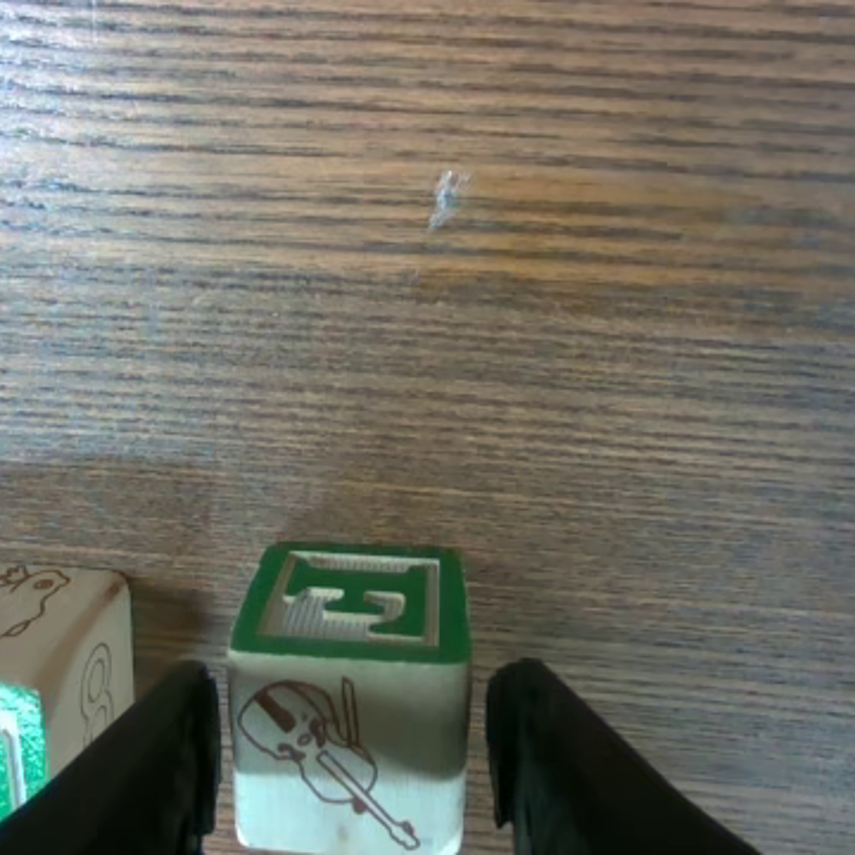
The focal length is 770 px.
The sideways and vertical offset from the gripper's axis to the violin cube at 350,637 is 0.001 m to the left and 0.010 m up.
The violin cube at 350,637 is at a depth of 0.091 m.
